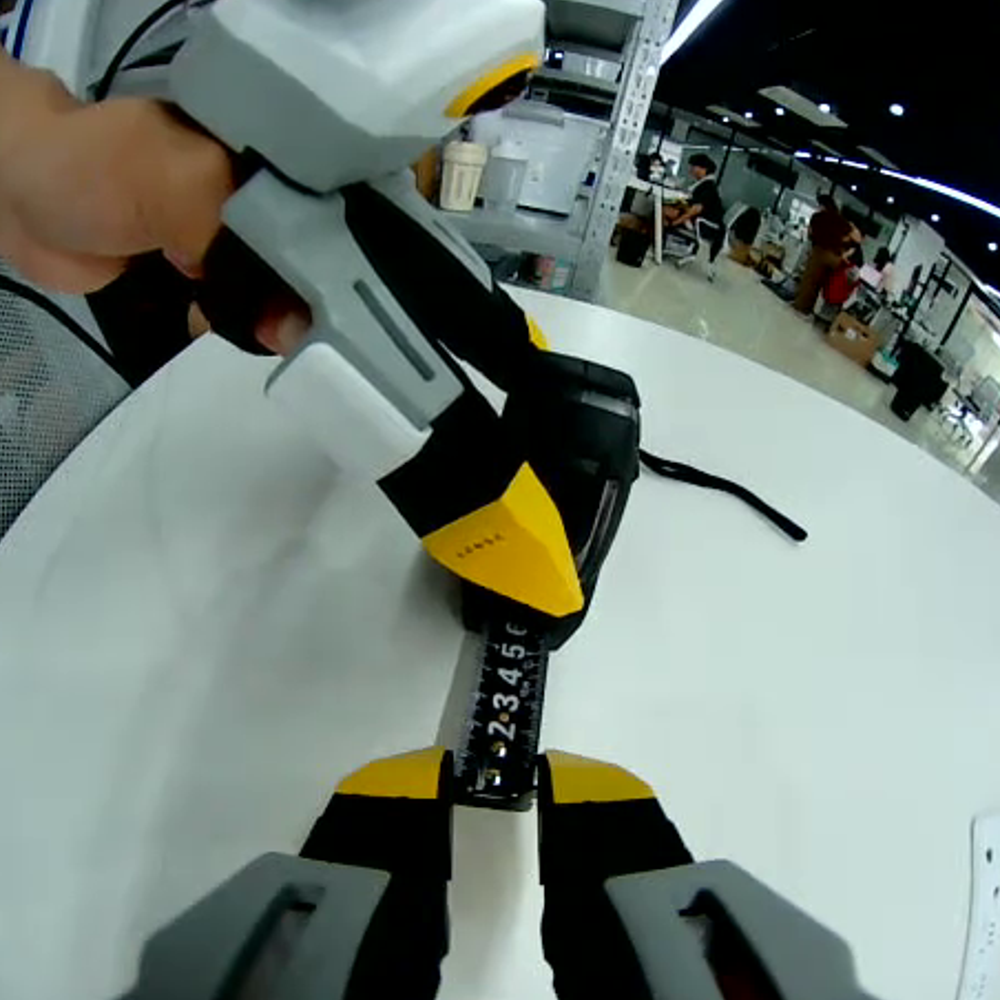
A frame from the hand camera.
How wide is the tape measure near (x=496, y=757), for grasping purposes?

approx. 0.020 metres

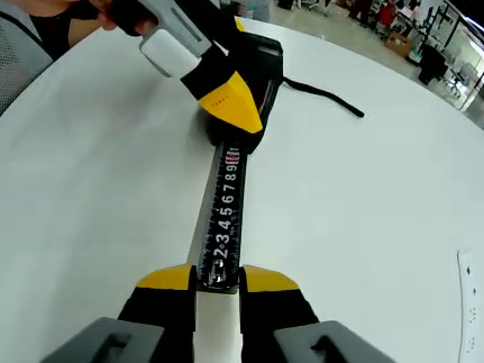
How wide is the black tape measure, for grasping purposes?

approx. 0.020 metres

